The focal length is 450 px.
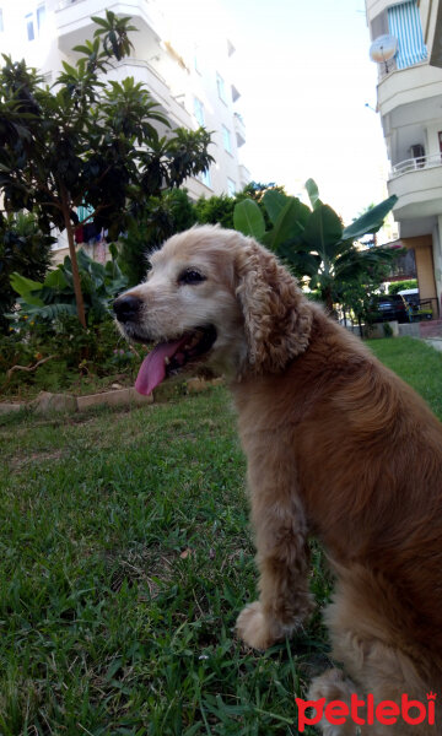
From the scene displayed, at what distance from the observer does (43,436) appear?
473cm

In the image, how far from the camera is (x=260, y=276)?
208 cm

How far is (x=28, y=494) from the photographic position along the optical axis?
10.2 feet

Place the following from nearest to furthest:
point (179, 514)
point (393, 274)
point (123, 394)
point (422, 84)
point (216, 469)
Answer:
point (179, 514), point (216, 469), point (123, 394), point (422, 84), point (393, 274)

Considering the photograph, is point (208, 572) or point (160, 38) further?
point (160, 38)

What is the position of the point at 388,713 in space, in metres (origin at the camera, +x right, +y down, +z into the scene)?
(0.44, 0.91, 1.18)

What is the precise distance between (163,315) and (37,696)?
1503 mm

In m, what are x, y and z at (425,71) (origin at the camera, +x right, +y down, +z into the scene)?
(7.49, -10.86, 16.47)

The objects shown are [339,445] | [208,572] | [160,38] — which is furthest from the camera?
[160,38]

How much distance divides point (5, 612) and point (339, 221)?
733cm

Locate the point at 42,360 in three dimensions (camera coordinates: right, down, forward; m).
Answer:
(-2.74, -0.12, 6.89)

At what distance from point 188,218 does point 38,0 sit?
17851mm

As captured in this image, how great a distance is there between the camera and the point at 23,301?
890 cm

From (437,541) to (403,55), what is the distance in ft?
75.6

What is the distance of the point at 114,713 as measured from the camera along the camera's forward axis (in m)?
1.41

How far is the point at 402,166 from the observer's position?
21766 mm

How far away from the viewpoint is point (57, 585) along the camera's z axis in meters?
1.99

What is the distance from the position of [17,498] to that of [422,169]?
60.4 feet

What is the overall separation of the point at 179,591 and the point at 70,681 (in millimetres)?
564

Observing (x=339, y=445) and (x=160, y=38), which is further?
(x=160, y=38)

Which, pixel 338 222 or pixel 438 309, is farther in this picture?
pixel 438 309

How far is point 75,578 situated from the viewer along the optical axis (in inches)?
80.1

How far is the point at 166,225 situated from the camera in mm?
8789
